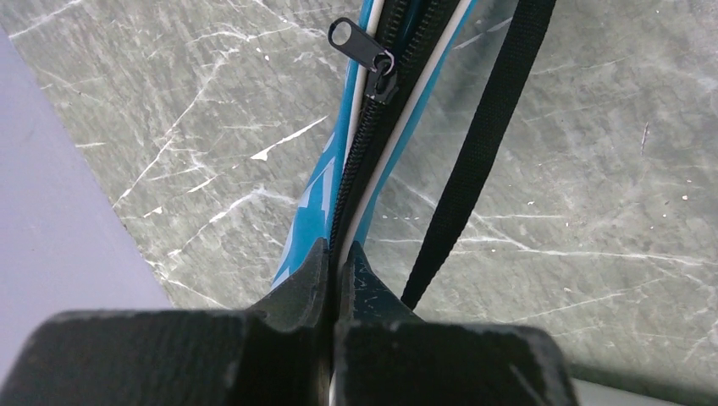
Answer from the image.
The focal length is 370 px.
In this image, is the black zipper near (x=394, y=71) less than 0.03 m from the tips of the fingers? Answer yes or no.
no

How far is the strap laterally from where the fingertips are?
right: 0.109 m

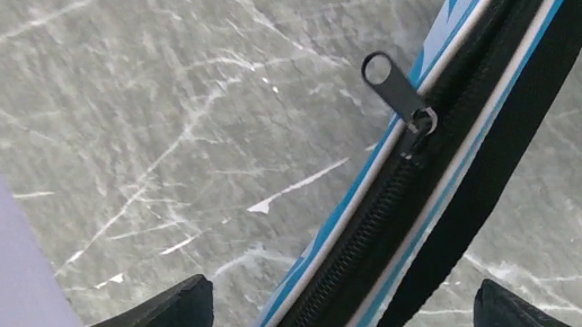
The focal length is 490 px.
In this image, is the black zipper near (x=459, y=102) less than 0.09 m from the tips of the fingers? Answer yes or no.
yes

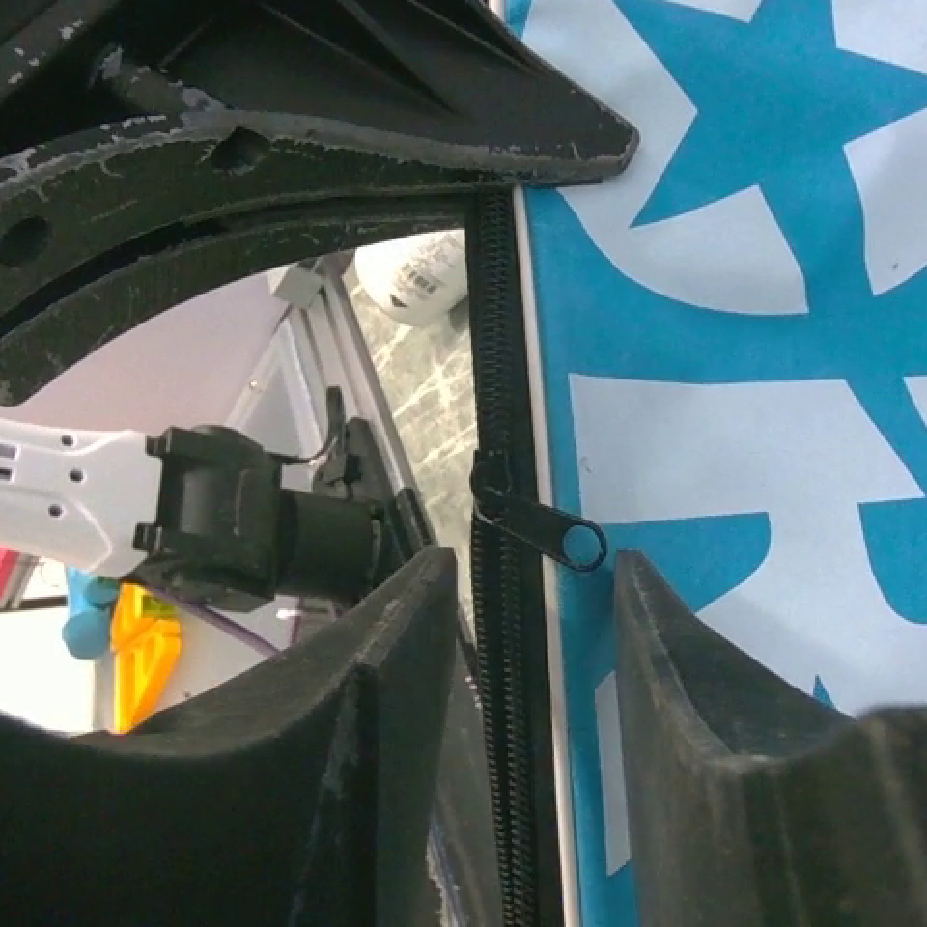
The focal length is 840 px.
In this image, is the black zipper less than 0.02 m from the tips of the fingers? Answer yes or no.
yes

